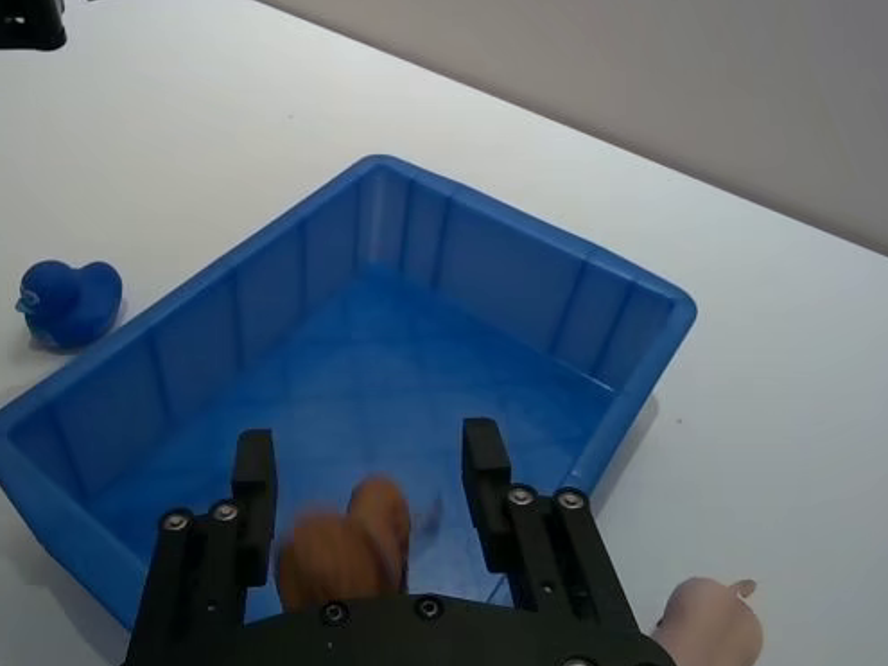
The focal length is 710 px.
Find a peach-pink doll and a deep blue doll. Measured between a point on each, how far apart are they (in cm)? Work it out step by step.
Peach-pink doll: pixel (704, 629), depth ≈ 22.9 cm
Deep blue doll: pixel (65, 302), depth ≈ 34.4 cm
Difference across the image ≈ 27.4 cm
Depth difference = 34.4 − 22.9 = 11.5 cm
Distance = √(difference across the image² + depth difference²) = √(27.4² + 11.5²) = 29.7 cm
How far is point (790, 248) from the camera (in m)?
0.45
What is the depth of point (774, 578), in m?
0.29
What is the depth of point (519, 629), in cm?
10.8
